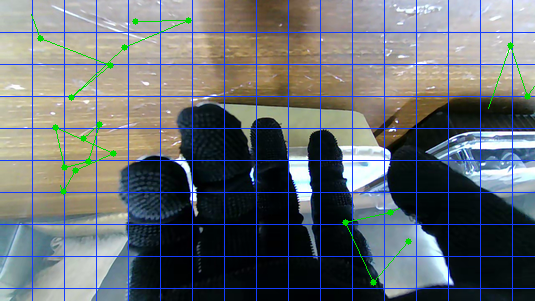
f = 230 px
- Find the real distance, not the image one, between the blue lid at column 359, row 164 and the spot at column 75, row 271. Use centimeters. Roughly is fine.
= 49
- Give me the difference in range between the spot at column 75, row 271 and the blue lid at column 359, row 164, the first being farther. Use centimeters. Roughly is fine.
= 23
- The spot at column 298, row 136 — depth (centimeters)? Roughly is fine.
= 14
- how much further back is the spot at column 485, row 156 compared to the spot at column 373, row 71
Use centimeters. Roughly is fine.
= 3
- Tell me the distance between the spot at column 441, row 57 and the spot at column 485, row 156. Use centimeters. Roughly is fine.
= 10
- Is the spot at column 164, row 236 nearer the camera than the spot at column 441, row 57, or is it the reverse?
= spot at column 164, row 236
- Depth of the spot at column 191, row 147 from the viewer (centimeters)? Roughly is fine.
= 6
